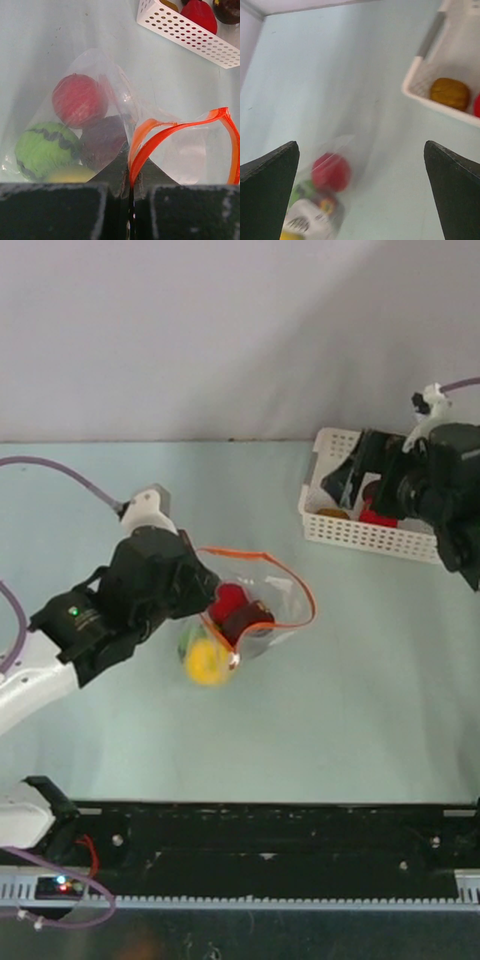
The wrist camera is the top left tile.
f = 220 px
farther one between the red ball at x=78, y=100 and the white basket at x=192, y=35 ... the white basket
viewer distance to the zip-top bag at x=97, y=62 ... 14.7 inches
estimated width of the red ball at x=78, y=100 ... 3.0 inches
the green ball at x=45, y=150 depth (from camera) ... 10.0 inches
